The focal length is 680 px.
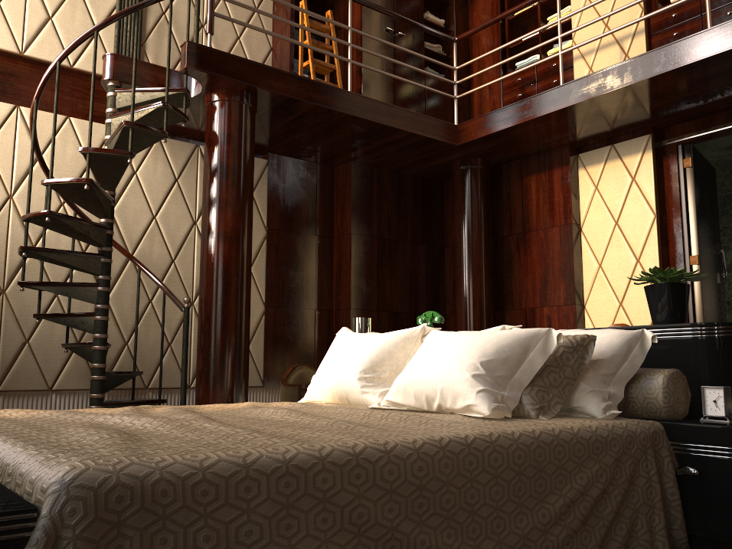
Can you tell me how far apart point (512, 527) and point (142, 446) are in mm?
791

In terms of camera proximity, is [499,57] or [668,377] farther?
[499,57]

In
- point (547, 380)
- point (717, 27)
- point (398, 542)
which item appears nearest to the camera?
point (398, 542)

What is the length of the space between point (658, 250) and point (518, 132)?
4.16ft

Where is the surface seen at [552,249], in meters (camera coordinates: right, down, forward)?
(1.43, -0.19, 5.19)

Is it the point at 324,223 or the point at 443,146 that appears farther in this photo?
the point at 324,223

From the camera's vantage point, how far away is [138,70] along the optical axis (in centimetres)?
411

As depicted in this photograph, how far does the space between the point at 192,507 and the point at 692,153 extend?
459cm

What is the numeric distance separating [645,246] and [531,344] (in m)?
3.15

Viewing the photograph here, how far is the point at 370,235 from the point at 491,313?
1172 millimetres

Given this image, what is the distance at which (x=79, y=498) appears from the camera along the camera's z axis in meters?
0.93

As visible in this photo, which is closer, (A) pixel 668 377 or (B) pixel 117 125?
(A) pixel 668 377

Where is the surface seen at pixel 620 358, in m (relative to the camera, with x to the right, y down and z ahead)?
(0.77, 0.26, 2.06)

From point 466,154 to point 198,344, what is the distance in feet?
8.68

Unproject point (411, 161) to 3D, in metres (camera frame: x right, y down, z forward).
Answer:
(0.38, -0.93, 5.60)

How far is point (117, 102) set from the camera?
4043mm

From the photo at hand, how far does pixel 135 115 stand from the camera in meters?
3.92

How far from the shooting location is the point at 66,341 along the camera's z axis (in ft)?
13.6

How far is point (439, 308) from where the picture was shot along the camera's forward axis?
599 cm

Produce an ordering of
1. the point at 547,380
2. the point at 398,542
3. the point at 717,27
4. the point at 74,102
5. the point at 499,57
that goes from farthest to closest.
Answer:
the point at 499,57, the point at 74,102, the point at 717,27, the point at 547,380, the point at 398,542

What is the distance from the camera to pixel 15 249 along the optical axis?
4154 mm

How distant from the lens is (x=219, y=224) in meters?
4.03

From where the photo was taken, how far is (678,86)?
409cm
